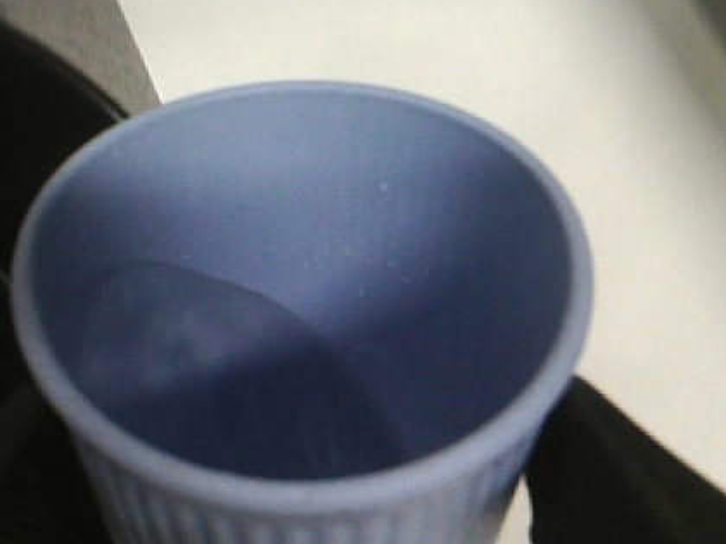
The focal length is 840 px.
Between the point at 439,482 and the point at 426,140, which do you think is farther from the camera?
the point at 426,140

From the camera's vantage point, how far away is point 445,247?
0.529ft

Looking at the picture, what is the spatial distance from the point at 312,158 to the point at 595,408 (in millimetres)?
77

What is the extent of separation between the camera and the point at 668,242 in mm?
351

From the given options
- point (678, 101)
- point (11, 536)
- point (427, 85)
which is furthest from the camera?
point (427, 85)

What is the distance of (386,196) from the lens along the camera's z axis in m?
0.163

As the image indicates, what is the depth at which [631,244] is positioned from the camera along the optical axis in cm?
35.8

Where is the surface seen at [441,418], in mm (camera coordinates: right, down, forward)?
(15, 28, 167)

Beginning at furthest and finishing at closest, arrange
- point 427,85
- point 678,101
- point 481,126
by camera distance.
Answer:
1. point 427,85
2. point 678,101
3. point 481,126

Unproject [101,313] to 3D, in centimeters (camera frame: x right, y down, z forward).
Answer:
(-4.3, 0.7, 13.9)

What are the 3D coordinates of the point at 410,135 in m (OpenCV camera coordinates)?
(0.009, -0.025, 0.154)

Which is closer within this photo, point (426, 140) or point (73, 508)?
point (73, 508)

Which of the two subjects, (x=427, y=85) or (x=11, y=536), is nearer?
(x=11, y=536)

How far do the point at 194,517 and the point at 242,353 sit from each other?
7.4 cm

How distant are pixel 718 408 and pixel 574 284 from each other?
24.9 centimetres

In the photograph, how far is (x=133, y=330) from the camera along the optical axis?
147 millimetres

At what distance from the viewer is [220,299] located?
16.5 centimetres

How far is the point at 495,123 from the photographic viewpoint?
38.5 cm

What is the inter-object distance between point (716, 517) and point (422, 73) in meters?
0.339

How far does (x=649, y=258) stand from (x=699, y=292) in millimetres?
23

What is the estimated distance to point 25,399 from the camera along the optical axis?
0.338ft

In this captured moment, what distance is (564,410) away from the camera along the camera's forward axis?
10.6cm
